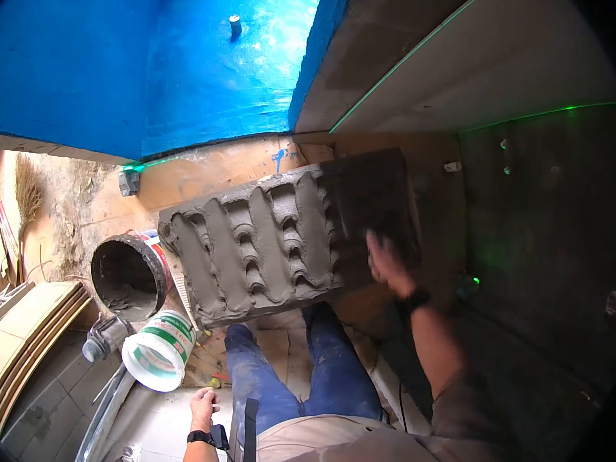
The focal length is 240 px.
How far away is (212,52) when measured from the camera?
0.830m

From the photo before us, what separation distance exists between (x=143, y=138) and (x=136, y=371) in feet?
3.386

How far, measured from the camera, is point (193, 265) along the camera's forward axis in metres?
0.605

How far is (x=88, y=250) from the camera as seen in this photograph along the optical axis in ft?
2.684

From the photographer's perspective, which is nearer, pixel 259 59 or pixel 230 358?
pixel 230 358

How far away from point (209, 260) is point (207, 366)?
788mm

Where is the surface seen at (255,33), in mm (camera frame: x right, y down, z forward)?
(-229, -965, 840)

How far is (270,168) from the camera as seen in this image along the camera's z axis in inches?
37.08

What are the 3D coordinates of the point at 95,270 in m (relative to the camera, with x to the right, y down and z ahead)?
(-0.730, 0.144, 0.567)

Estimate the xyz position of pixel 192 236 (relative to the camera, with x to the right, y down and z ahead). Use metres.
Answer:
(-0.314, 0.017, 0.595)

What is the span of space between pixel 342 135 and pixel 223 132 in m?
0.504

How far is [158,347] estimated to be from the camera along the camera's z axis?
0.680 metres

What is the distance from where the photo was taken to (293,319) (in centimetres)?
104.4

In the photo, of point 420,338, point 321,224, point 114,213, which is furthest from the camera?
point 114,213

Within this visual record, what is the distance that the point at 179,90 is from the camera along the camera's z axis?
2.723 feet

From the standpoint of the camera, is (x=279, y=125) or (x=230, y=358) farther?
(x=279, y=125)

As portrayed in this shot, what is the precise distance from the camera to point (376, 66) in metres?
0.405

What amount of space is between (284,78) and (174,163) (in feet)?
2.032

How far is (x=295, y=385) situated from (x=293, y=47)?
1.739m

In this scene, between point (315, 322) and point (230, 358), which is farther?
point (315, 322)

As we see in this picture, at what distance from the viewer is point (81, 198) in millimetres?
784

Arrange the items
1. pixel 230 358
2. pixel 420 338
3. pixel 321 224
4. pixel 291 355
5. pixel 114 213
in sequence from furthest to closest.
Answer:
pixel 291 355, pixel 114 213, pixel 230 358, pixel 321 224, pixel 420 338

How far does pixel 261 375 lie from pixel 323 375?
0.606 ft
